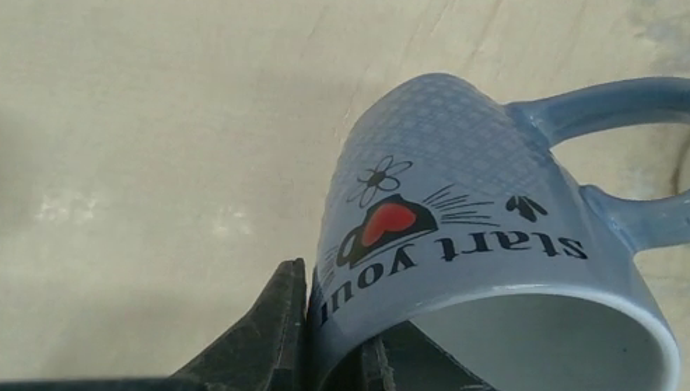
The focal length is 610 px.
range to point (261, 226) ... 30.8cm
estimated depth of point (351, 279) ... 11.4cm
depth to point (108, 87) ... 29.7cm
